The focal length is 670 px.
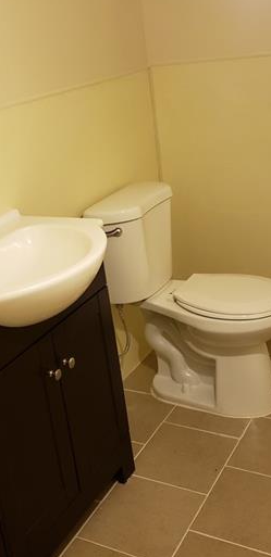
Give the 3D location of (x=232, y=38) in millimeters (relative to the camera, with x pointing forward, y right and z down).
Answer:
(2613, 384, -953)

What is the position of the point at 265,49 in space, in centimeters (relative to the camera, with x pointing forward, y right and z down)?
(256, 50, -89)

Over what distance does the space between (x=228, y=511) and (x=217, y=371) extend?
557mm

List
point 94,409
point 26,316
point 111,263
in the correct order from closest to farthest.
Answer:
point 26,316
point 94,409
point 111,263

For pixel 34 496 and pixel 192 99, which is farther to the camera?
pixel 192 99

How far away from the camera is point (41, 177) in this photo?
7.34 feet

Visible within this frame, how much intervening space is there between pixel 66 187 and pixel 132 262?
355mm

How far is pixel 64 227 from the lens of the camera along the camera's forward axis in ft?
6.35

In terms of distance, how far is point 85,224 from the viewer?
1.94m

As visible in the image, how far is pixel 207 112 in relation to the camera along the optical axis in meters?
2.78

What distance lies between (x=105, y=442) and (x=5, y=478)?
18.5 inches

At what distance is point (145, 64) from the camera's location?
2805 mm

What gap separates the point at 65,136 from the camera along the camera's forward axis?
2.34m

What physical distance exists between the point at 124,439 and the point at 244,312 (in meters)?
0.59

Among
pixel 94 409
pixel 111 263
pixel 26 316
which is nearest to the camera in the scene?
pixel 26 316

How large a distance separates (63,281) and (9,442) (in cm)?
44

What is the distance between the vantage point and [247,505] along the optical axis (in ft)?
6.83

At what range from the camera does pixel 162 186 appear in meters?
2.56

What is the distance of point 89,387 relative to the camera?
1975 mm

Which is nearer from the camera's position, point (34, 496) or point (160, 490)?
point (34, 496)

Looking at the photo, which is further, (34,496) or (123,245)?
(123,245)

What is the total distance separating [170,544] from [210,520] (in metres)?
0.15

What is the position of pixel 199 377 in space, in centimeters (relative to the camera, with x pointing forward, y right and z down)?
(263, 25, 38)
